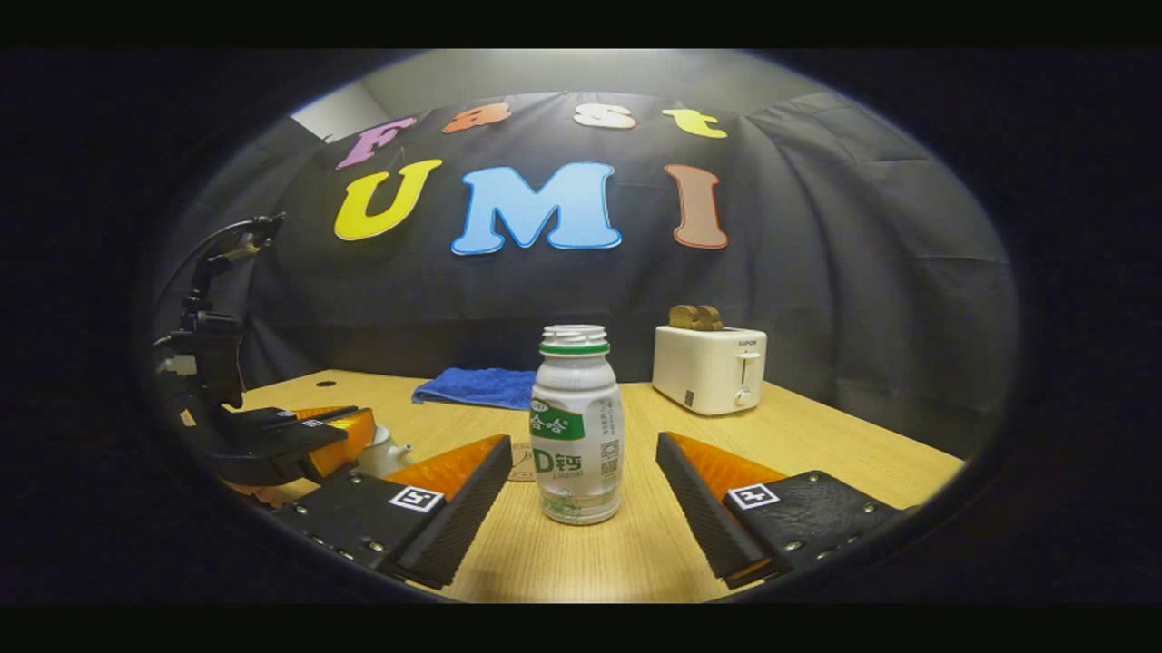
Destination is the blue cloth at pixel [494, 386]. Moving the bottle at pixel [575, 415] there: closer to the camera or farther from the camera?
farther
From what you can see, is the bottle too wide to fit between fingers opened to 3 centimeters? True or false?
true
